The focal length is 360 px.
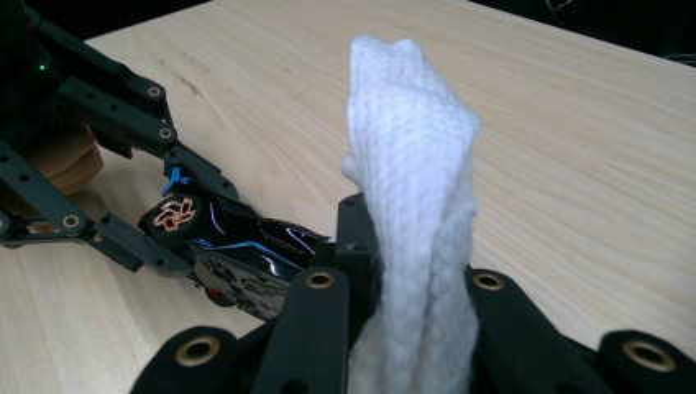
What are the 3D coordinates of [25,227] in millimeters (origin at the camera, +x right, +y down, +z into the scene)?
(-124, 11, 136)

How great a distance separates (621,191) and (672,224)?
0.029 meters

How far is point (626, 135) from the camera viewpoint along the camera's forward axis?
0.244 meters

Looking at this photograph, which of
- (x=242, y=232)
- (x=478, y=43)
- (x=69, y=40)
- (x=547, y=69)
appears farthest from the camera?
(x=478, y=43)

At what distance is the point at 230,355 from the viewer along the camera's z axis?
0.057 m

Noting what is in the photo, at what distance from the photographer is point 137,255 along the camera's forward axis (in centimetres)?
14.0

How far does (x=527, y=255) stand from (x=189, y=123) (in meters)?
0.256

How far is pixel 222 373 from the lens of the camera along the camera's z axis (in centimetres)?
5.3

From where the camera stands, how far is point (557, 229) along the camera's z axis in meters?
0.197

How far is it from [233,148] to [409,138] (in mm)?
198

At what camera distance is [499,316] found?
0.210 feet

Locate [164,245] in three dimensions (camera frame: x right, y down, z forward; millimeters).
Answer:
(-71, 19, 139)

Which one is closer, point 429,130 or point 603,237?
point 429,130

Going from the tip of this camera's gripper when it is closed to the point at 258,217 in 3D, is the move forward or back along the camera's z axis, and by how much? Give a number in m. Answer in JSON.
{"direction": "forward", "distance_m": 0.030}

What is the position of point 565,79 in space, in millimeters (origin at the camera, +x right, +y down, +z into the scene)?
(182, -98, 294)

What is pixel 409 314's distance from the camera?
0.072 meters

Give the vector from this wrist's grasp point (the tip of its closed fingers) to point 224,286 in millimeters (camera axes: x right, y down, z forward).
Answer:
(-61, 30, 40)

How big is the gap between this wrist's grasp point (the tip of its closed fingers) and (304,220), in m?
0.104

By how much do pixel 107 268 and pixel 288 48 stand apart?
10.26 inches

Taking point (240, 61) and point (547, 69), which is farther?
point (240, 61)

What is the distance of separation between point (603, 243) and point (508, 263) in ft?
0.179

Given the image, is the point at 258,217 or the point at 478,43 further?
the point at 478,43

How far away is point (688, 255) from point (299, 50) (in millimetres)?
333

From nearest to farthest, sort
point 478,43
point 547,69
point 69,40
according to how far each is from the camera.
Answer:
point 69,40 → point 547,69 → point 478,43

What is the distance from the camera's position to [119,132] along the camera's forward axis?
0.538 ft

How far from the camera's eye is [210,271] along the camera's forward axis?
0.144 meters

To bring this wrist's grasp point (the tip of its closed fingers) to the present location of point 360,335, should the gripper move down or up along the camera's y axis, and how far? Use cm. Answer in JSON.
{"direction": "down", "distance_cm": 2.2}
